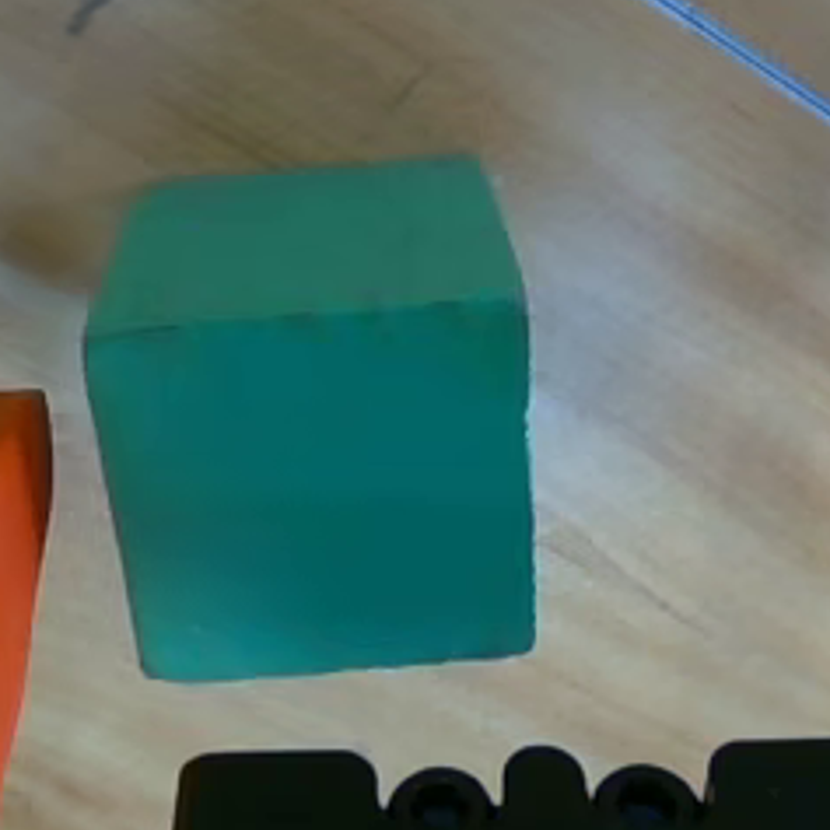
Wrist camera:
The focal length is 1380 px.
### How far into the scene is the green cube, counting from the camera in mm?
124

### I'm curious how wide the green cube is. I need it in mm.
39

